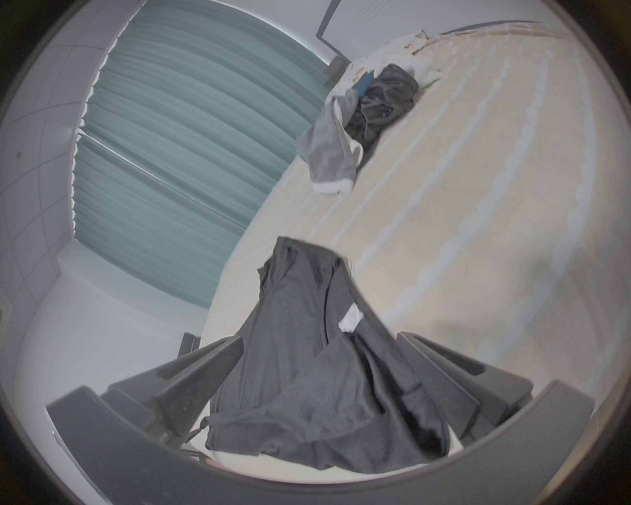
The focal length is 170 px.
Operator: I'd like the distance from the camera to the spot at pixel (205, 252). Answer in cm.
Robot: 176.1cm
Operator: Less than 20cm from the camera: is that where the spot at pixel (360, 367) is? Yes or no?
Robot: yes
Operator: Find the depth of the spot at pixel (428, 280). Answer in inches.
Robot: 5.2in
